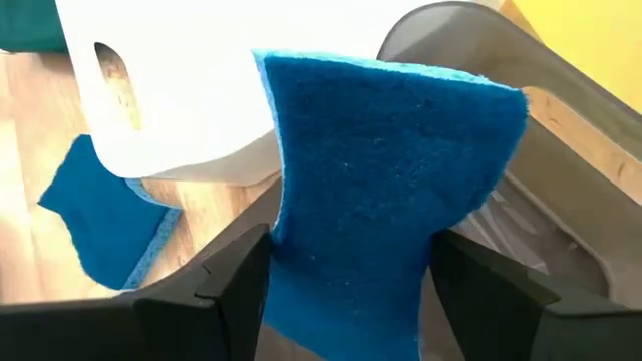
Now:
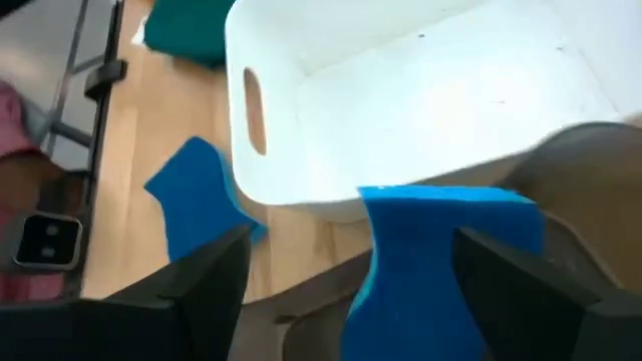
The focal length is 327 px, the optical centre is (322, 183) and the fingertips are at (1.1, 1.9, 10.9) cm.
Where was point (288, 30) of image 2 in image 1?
out of view
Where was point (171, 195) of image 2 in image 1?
[70, 204]
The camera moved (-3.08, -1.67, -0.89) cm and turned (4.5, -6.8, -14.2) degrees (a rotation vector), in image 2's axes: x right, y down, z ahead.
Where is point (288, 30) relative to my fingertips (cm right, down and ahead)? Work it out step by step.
Match in image 1: out of view, so can't triangulate
Estimated depth ≈ 23.0 cm
Right of the camera = (x − centre x) × depth / focal length = (288 − 322) × 23.0 / 327 = -2.4 cm
Down from the camera = (y − centre y) × depth / focal length = (30 − 183) × 23.0 / 327 = -10.8 cm
Offset = (right, down, depth) − fingertips = (-2.4, -10.8, 23.0) − (1.1, 1.9, 10.9) = (-3.5, -12.7, 12.1) cm
Between the fingers? no
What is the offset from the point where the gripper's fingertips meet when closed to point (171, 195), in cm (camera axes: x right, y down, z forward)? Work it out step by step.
Match in image 1: (70, 204)
Lens distortion: small
Without the rotation = (70, 204) rotated by (-4.5, 6.8, 14.2) degrees = (126, 174)
Shift in x = 126 − 171 = -45 px
Pixels from centre = 126 − 322 = -196 px
Depth = (focal length × move right − pixels from centre × move ahead) / shift = (327 × (-3.08) − (-196) × (-0.89)) / (-45) = (-1007.16 − 174.44) / (-45) = -1181.6 / (-45) = 26.3 cm
Right of the camera ≈ -12.3 cm
Down from the camera ≈ 0.9 cm
Offset = (right, down, depth) − fingertips = (-12.3, 0.9, 26.3) − (1.1, 1.9, 10.9) = (-13.4, -1.0, 15.4) cm
Between the fingers? no
